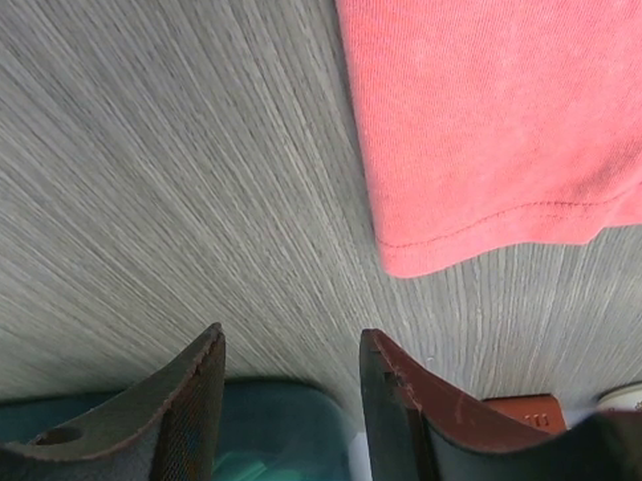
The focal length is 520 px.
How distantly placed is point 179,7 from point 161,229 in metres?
0.097

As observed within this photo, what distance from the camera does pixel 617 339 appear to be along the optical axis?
0.319 metres

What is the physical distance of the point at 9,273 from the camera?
0.225 m

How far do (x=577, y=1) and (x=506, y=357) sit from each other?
25.2cm

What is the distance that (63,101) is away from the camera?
14.9 centimetres

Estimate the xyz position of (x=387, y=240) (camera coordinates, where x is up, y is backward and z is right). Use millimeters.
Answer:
(0, -197, 25)

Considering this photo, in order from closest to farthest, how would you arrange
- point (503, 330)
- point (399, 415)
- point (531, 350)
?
point (399, 415)
point (503, 330)
point (531, 350)

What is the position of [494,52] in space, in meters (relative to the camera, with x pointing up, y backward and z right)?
(0.049, -0.140, 0.045)

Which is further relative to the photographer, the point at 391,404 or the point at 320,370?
the point at 320,370

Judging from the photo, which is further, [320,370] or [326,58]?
[320,370]

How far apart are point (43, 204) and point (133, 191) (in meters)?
0.035

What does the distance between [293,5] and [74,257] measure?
0.479 feet

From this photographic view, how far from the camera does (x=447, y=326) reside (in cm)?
29.2

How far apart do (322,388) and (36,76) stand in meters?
0.287

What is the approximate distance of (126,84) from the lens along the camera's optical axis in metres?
0.145

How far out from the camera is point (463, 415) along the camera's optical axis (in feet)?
0.256

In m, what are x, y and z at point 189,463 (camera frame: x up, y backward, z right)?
(-0.039, -0.089, -0.023)

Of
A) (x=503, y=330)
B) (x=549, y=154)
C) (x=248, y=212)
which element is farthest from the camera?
(x=503, y=330)

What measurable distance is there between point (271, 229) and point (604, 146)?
0.393ft

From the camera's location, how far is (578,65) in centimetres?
14.5

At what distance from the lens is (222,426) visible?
315mm

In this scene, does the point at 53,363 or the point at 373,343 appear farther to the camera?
the point at 53,363

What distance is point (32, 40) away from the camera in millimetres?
133
